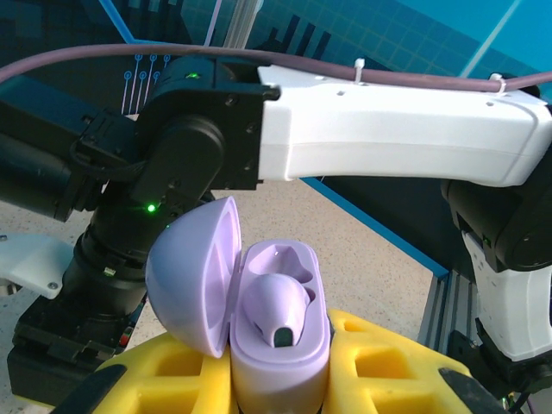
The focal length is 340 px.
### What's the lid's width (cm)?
1.9 cm.

